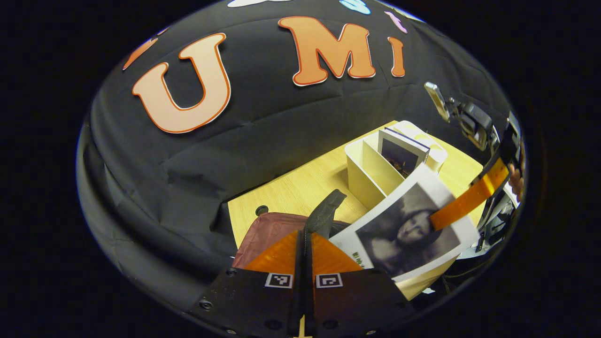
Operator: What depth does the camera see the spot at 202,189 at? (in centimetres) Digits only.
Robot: 50.5
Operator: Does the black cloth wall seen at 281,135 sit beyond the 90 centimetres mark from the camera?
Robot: No.
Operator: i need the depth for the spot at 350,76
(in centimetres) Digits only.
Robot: 41.9
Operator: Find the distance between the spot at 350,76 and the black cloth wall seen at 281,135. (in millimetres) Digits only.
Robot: 362
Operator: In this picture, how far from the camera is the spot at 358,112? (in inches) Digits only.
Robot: 23.0
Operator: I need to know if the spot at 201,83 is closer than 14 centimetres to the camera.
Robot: No.
